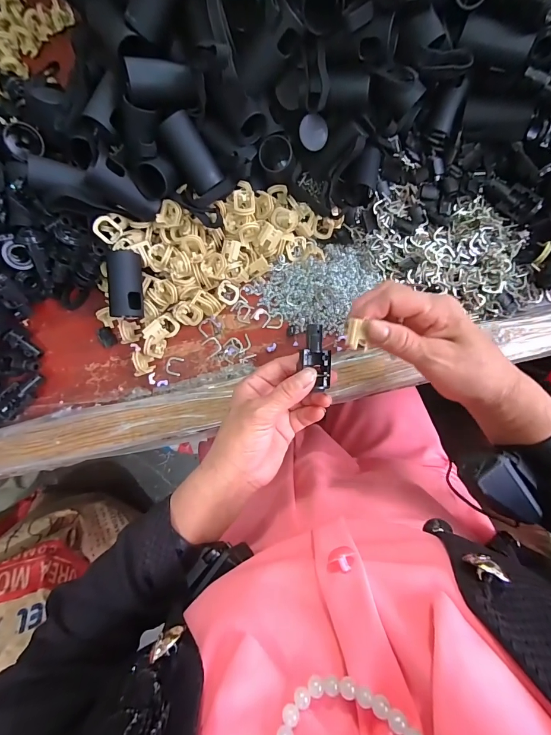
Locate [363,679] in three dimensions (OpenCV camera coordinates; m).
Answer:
(0.037, 0.133, 0.145)

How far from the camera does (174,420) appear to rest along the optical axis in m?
0.339

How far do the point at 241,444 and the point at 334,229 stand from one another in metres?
0.248

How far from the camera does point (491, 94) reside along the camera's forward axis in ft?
1.086

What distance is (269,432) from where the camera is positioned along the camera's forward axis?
0.840 ft

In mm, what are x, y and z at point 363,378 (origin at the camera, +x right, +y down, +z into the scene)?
(87, 11, 337)

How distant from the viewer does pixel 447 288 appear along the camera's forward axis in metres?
0.358

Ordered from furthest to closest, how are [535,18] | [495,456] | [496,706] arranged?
[535,18] > [495,456] > [496,706]

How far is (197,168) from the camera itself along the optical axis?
309mm

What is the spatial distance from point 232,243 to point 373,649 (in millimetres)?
327

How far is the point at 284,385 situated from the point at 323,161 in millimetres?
240

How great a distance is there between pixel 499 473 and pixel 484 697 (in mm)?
152

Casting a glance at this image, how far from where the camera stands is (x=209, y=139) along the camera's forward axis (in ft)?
1.035

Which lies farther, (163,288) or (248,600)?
(163,288)

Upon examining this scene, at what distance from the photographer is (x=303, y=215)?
1.143 ft

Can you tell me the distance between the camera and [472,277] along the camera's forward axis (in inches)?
13.96

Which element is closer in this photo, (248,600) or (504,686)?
(504,686)

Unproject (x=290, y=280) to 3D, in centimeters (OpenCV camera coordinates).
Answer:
(1.6, -9.2, 36.0)

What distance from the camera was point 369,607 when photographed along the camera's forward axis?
0.519 ft

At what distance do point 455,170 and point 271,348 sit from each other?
0.270 meters

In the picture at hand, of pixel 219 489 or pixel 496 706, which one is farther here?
pixel 219 489

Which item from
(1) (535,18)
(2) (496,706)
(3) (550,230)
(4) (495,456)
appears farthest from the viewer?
(3) (550,230)

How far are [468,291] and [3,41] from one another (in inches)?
23.20
